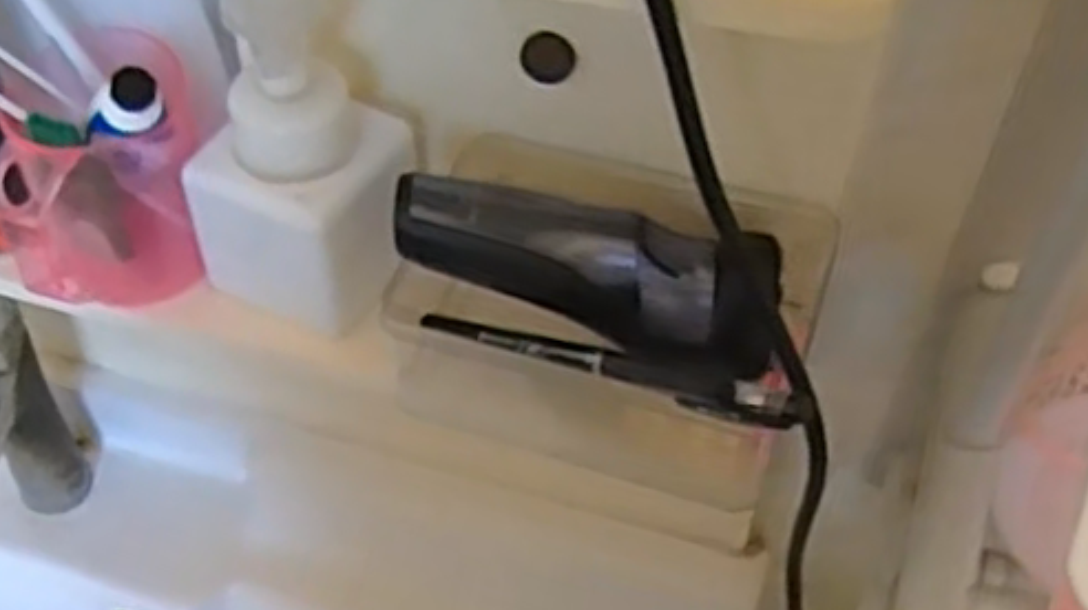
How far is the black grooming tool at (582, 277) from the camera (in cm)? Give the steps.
Opposite edges: (393, 205), (764, 338)
True size across the line of sight ≈ 13.8 cm
Size in pixels = √((764 - 393)² + (338 - 205)²) = 394 px
Focal length ≈ 1280 px
Distance = focal length · true size / size in pixels = 1280 · 13.8 / 394 = 44.8 cm
